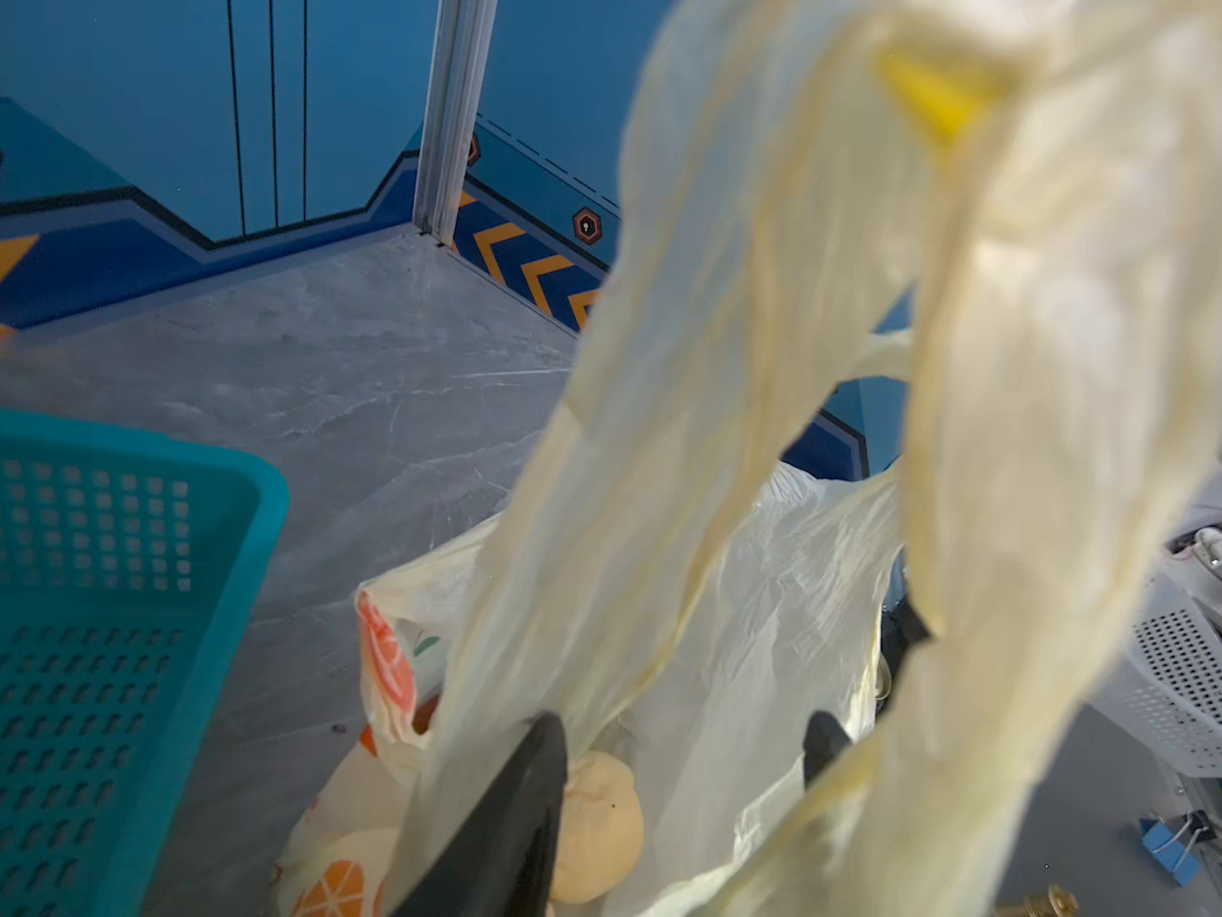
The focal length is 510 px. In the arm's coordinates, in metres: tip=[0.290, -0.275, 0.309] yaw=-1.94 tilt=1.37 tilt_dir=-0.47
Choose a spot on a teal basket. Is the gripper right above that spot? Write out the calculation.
Teal basket: at (125, 526)
Going straight down, the gripper lands at: (688, 740)
Error right in the image: about -0.231 m
Error up in the image: about 0.152 m
Image right, in the arm's axes = (cos(yaw), sin(yaw)) = (cos(-1.94), sin(-1.94)) = (-0.361, -0.933)
Image up, in the arm's axes = (-sin(yaw), cos(yaw)) = (0.933, -0.361)
Move = error right * image right + error up * image up = -0.231 * (-0.361, -0.933) + 0.152 * (0.933, -0.361) = (0.225, 0.161) m
Target = tip + move = (0.290, -0.275) + (0.225, 0.161) = (0.515, -0.114) m
Length of the move = sqrt(0.225^2 + 0.161^2) = 0.277 m
Lined up (within 0.02 m)? 0.277 >= 0.02, so no
